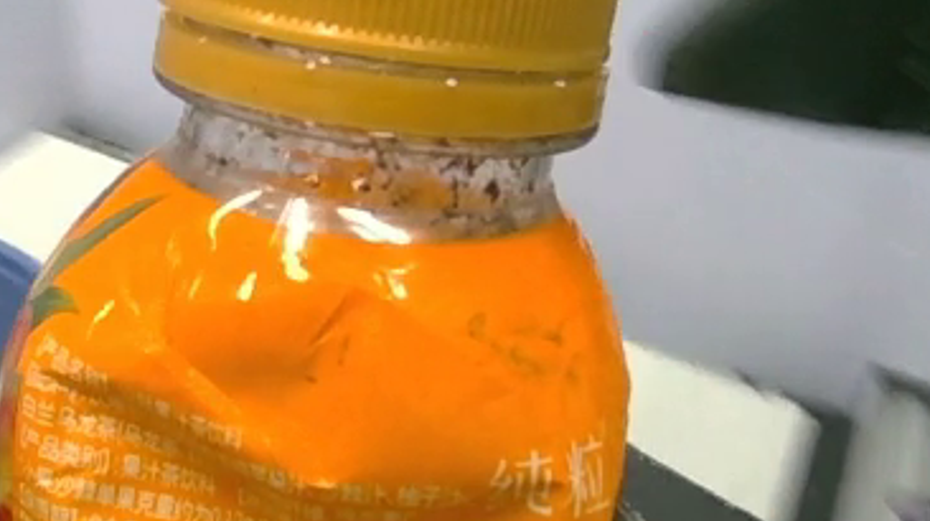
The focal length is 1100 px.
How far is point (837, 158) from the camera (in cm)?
73.1
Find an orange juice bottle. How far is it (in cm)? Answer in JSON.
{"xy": [306, 468], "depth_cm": 7.9}
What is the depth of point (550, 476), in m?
0.09
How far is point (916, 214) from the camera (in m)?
0.72
